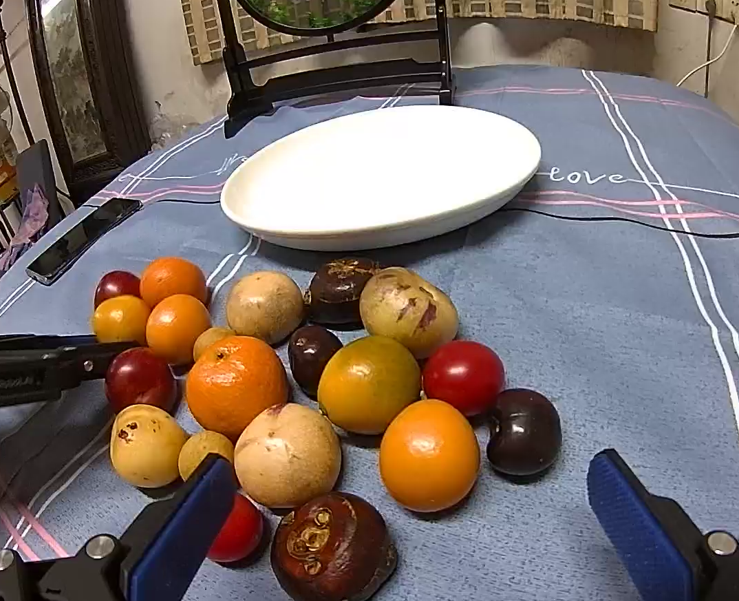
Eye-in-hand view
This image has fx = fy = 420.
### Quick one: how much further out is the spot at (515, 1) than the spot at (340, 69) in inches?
10.1 inches

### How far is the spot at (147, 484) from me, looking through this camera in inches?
5.9 inches

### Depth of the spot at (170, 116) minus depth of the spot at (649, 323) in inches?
52.5 inches

